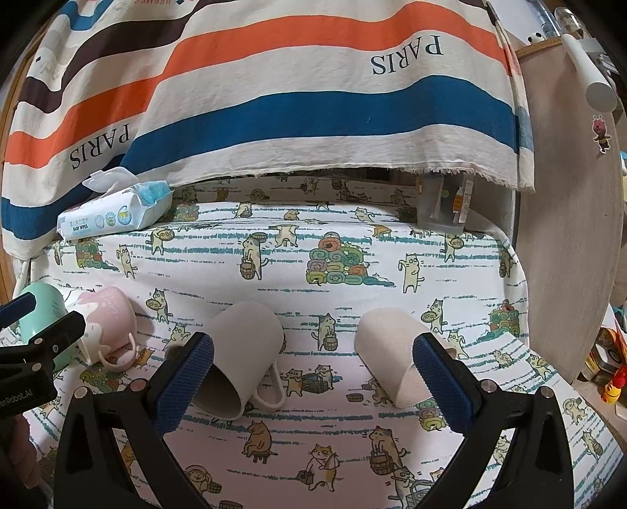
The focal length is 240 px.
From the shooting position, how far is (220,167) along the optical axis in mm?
311

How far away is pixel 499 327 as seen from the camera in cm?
29.7

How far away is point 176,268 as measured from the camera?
0.891 feet

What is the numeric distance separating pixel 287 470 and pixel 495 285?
37.9 cm

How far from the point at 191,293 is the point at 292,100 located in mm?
282

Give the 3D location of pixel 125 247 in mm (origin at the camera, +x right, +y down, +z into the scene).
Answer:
(-262, -23, 260)

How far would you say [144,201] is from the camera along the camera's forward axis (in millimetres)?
267

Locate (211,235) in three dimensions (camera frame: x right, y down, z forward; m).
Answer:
(-0.122, -0.035, 0.269)

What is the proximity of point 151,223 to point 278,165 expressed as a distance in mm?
206

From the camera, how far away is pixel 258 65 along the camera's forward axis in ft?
0.78

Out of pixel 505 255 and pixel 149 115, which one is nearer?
pixel 149 115

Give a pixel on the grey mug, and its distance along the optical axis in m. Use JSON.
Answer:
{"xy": [243, 352], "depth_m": 0.192}

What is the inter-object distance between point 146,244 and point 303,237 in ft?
0.68

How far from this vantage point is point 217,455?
0.14 metres

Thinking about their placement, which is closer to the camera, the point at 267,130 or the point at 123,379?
the point at 123,379

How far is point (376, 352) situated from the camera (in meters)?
0.23

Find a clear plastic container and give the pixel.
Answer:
(443, 204)

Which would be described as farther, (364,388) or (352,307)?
(352,307)

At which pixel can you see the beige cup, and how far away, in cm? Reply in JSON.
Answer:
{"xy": [392, 352], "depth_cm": 20.6}

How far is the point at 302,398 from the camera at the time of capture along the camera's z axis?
21.2 centimetres

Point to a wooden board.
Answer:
(568, 235)
